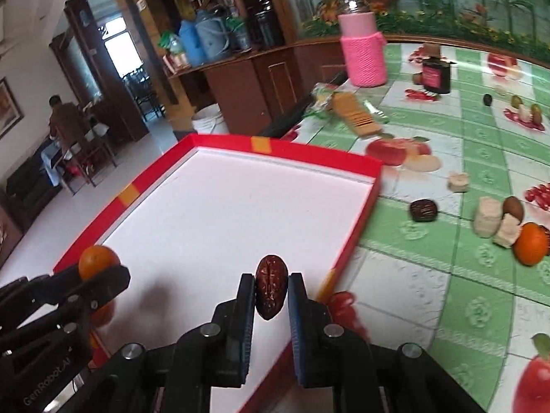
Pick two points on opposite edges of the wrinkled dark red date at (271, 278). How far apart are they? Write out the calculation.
Real size: about 3.0 cm
Edges: (270, 319), (272, 254)
Size in pixels = sqrt((272 - 270)^2 + (319 - 254)^2) = 65 px
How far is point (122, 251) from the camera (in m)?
0.24
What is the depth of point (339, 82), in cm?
45.7
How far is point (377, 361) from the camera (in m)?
0.06
